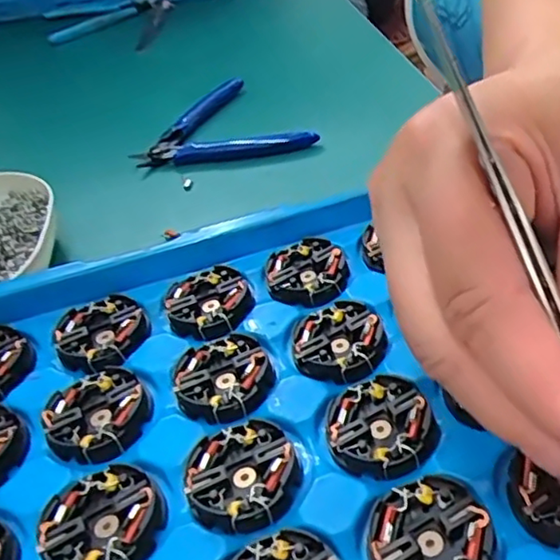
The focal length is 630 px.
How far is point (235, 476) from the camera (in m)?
0.17
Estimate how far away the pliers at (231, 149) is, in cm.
43.3
